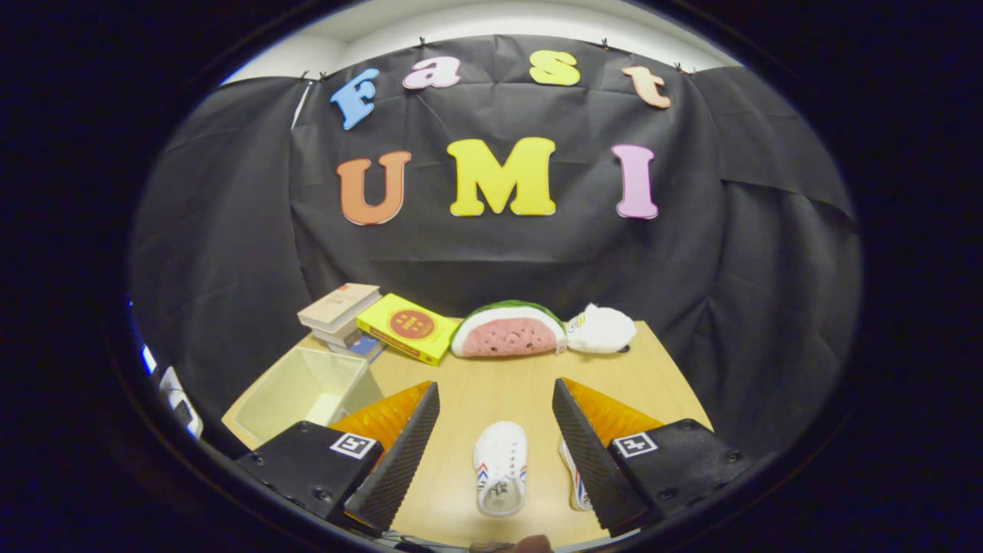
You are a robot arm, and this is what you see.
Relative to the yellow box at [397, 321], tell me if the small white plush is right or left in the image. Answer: right
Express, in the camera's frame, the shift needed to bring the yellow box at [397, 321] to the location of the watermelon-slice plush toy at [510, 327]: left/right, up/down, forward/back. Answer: right 12.0 inches, then down 0.2 inches, then back 1.1 inches
